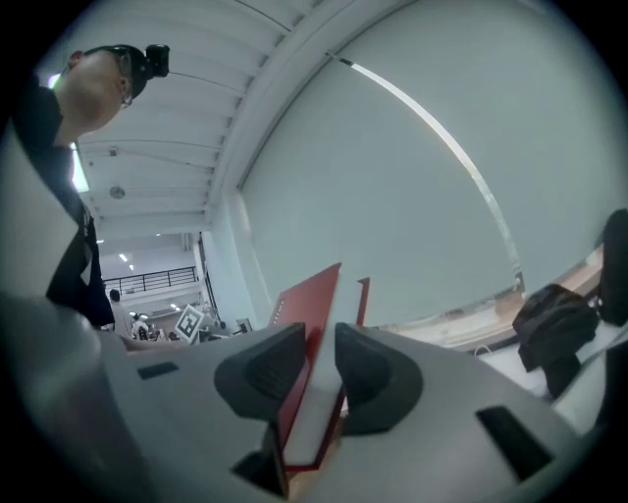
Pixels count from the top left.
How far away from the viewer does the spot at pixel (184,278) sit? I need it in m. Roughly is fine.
~4.47 meters
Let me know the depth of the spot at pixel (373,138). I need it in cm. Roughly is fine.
~62 centimeters
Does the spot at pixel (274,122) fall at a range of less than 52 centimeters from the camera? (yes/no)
no
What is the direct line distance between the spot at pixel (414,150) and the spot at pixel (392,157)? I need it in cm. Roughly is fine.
~10 centimeters
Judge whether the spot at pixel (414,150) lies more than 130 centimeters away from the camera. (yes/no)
no
